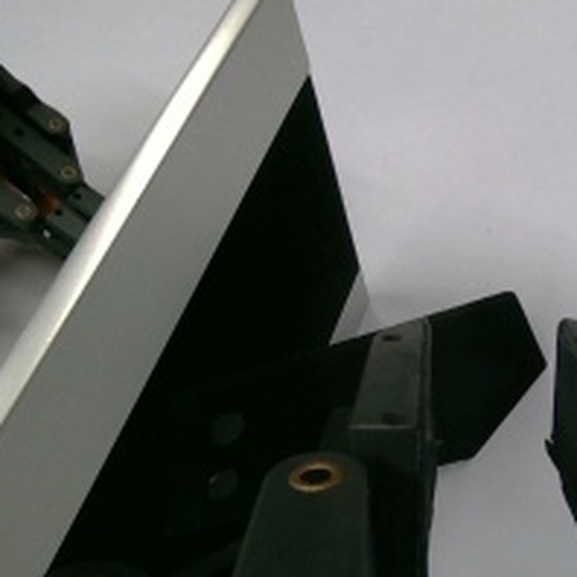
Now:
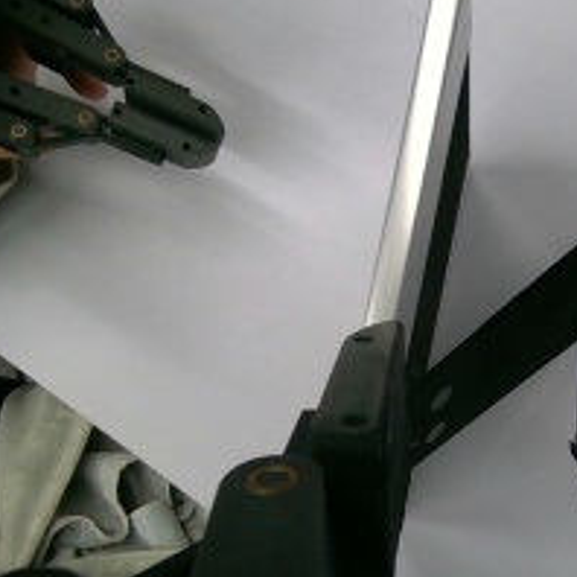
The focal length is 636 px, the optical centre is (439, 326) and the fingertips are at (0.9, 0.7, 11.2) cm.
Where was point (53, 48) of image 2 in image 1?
[20, 160]
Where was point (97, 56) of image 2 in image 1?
[54, 171]
